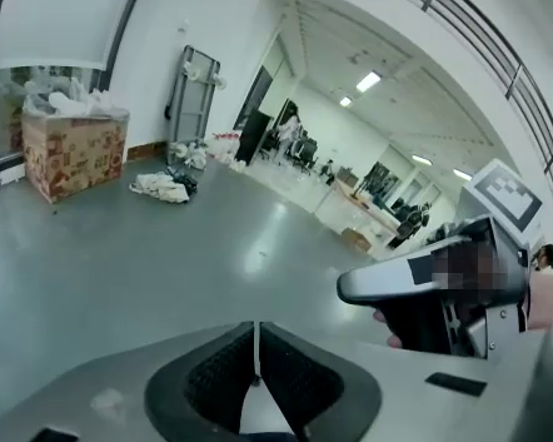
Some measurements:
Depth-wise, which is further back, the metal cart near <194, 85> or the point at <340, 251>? the point at <340, 251>
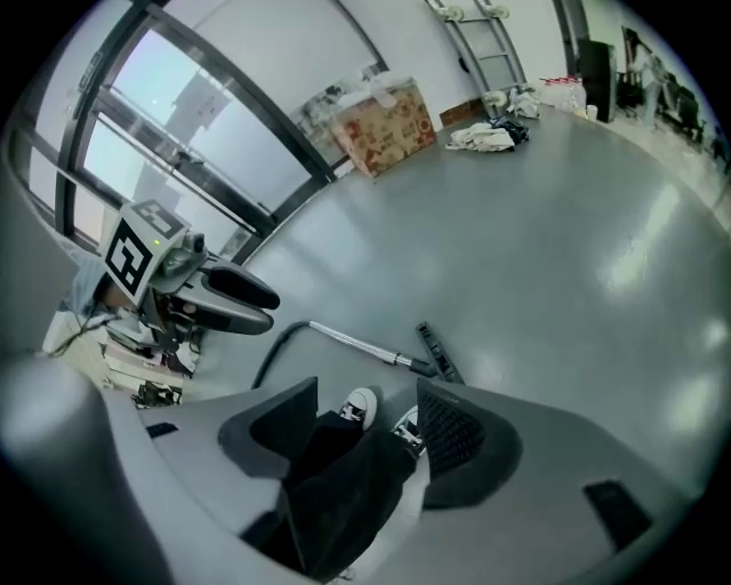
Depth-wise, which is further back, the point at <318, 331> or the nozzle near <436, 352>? the point at <318, 331>
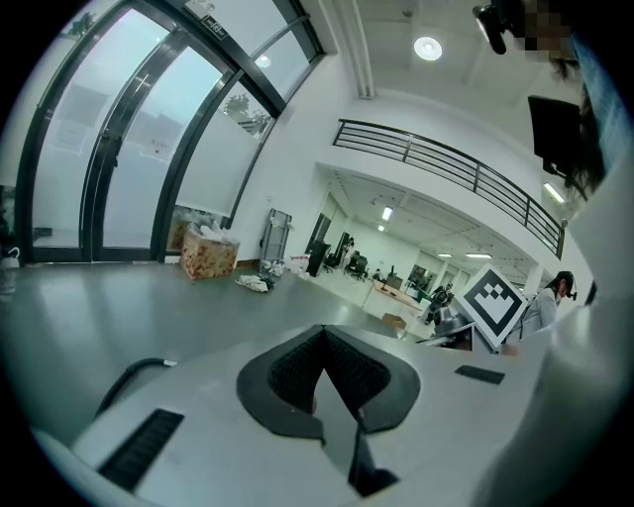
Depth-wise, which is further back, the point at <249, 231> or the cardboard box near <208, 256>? the point at <249, 231>
